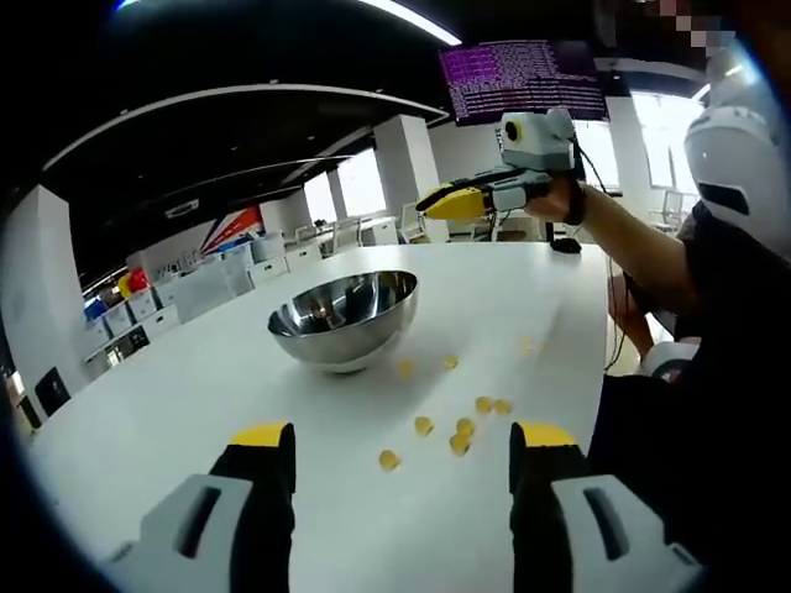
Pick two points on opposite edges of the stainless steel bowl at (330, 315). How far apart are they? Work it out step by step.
True size ≈ 15.2 cm
Opposite edges: (282, 346), (416, 302)
Size in pixels = √((416 - 282)² + (346 - 302)²) = 141 px
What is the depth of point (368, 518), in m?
0.14
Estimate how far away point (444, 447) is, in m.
0.19
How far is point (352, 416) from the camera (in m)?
0.25
